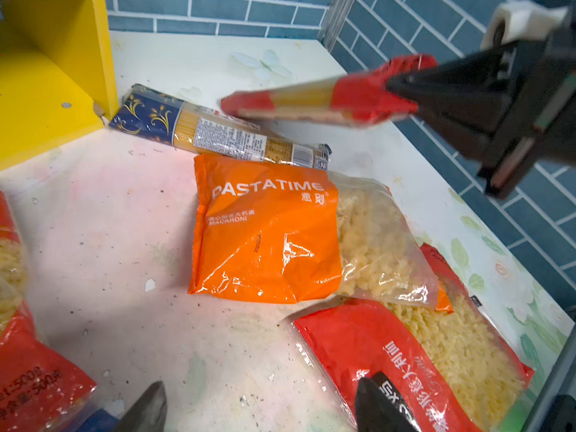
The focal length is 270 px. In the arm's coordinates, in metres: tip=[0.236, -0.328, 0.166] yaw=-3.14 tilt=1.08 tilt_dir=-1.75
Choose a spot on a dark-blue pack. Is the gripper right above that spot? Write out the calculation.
Dark-blue pack: at (217, 132)
Going straight down, the gripper lands at: (191, 413)
Offset right in the picture ≈ -0.010 m, after correcting for the viewing angle (in raw pixels, the point is right of the landing spot)
Offset up in the picture ≈ 0.278 m
Picture right, in the arm's axes = (cos(yaw), sin(yaw)) = (cos(-3.14), sin(-3.14)) = (-1.000, -0.002)
Picture up, in the arm's axes = (-sin(yaw), cos(yaw)) = (0.002, -1.000)
Move = offset right · picture right + offset up · picture up = -0.010 · (-1.000, -0.002) + 0.278 · (0.002, -1.000) = (0.011, -0.278) m
Goal = tip + move = (0.236, -0.328) + (0.011, -0.278) = (0.247, -0.606) m
Distance to move = √(0.011² + (-0.278)²) = 0.278 m
Lined up (within 0.02 m)? 0.278 ≥ 0.02, so no
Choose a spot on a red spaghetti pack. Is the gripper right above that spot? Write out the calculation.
Red spaghetti pack: at (322, 98)
Going straight down, the gripper lands at: (191, 413)
Offset right in the picture ≈ 0.065 m
Offset up in the picture ≈ 0.213 m
Picture right, in the arm's axes = (cos(yaw), sin(yaw)) = (cos(-3.14), sin(-3.14)) = (-1.000, -0.002)
Picture up, in the arm's axes = (-sin(yaw), cos(yaw)) = (0.002, -1.000)
Move = offset right · picture right + offset up · picture up = 0.065 · (-1.000, -0.002) + 0.213 · (0.002, -1.000) = (-0.065, -0.213) m
Goal = tip + move = (0.236, -0.328) + (-0.065, -0.213) = (0.171, -0.541) m
Distance to move = √((-0.065)² + (-0.213)²) = 0.223 m
Lined up (within 0.02 m)? 0.223 ≥ 0.02, so no
